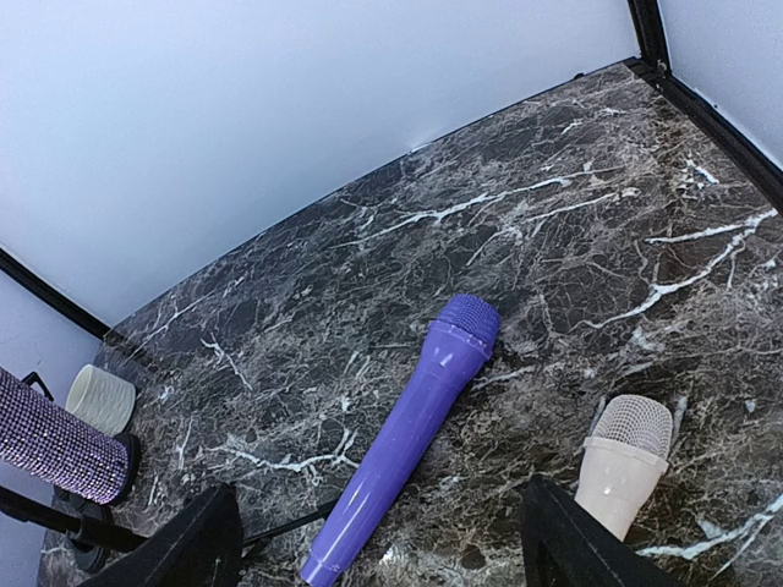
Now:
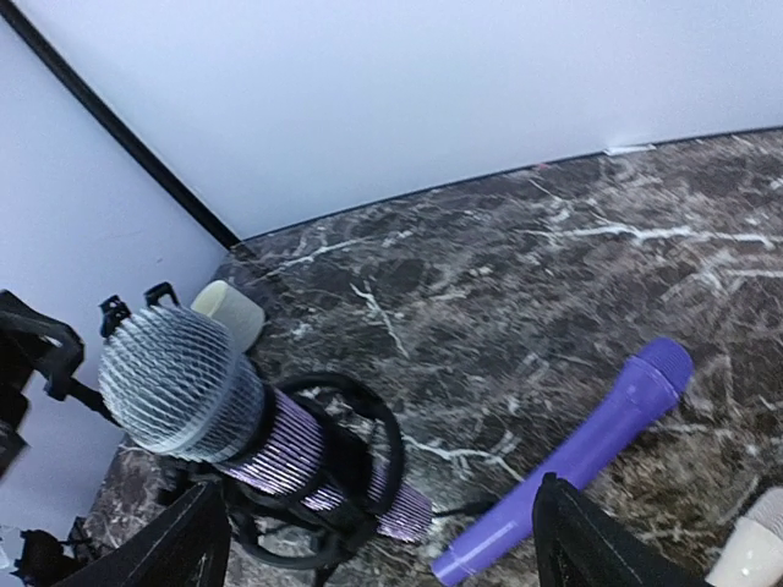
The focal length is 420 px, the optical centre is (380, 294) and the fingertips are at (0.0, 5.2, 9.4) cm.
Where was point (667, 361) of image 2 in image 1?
[465, 314]
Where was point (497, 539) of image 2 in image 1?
[347, 531]
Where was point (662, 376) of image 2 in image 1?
[459, 328]
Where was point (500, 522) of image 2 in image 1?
[349, 514]
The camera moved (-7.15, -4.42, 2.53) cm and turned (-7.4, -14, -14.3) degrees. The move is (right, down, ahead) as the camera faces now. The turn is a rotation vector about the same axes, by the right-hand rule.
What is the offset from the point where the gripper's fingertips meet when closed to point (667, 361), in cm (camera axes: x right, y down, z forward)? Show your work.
In image 1: (465, 314)
Lens distortion: too large to triangulate
Estimated depth ≈ 23.2 cm
Right of the camera ≈ 19.1 cm
Down from the camera ≈ 4.5 cm
From the fingertips = (right, down, depth) - fingertips = (19.1, 4.5, 23.2) - (0.0, 5.2, 9.4) = (19.1, -0.7, 13.8) cm
Between the fingers? no
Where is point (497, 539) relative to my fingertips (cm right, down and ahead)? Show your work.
In image 1: (347, 531)
Lens distortion: too large to triangulate
Estimated depth ≈ 24.0 cm
Right of the camera ≈ 7.8 cm
Down from the camera ≈ 16.4 cm
From the fingertips = (right, down, depth) - fingertips = (7.8, 16.4, 24.0) - (0.0, 5.2, 9.4) = (7.8, 11.2, 14.6) cm
Between the fingers? no
